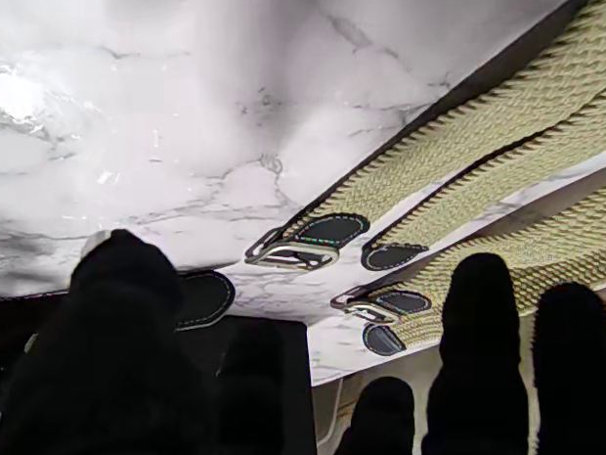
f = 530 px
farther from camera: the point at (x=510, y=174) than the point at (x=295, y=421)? No.
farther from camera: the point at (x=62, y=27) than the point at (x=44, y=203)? No.
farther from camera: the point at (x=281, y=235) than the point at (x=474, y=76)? Yes.
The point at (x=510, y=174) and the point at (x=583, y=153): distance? About 2.9 cm.
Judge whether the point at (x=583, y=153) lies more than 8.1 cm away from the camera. Yes.
